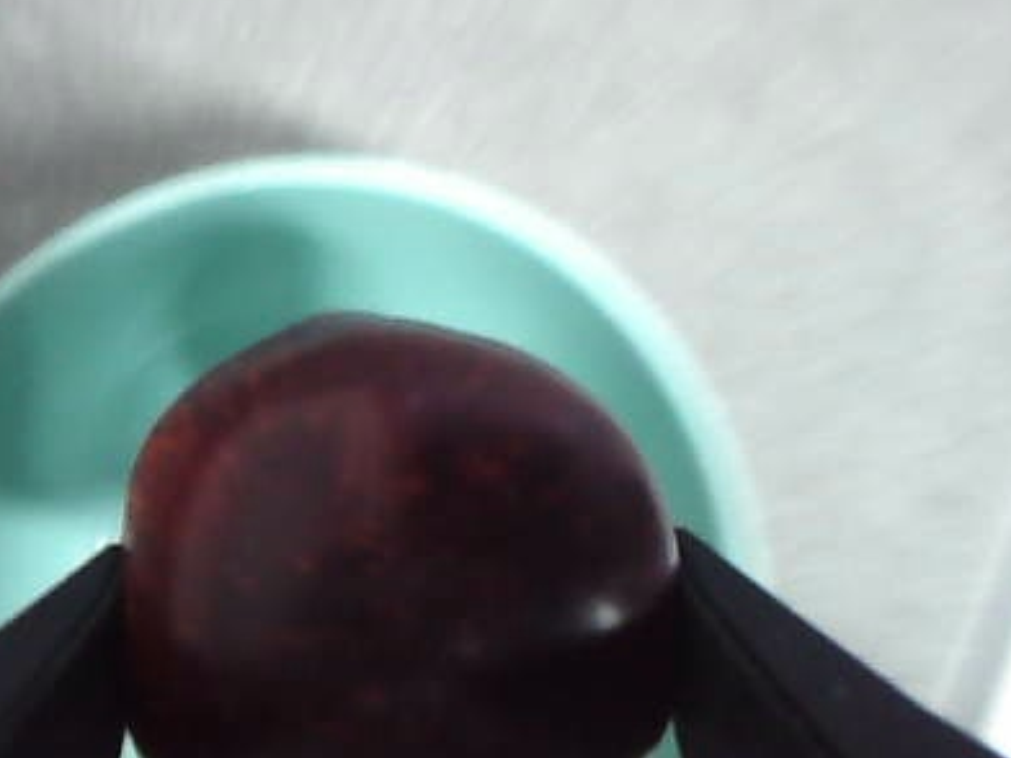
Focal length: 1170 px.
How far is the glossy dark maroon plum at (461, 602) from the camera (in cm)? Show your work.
Real size ~ 5.0 cm
Endpoints: (127, 590), (671, 610)
Apparent size = sqrt((671 - 127)**2 + (610 - 590)**2) = 544 px
Distance = focal length * real size / apparent size = 1170 * 5.0 / 544 = 10.8 cm
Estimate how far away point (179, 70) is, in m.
0.22
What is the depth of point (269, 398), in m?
0.11
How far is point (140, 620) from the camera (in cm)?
10.7
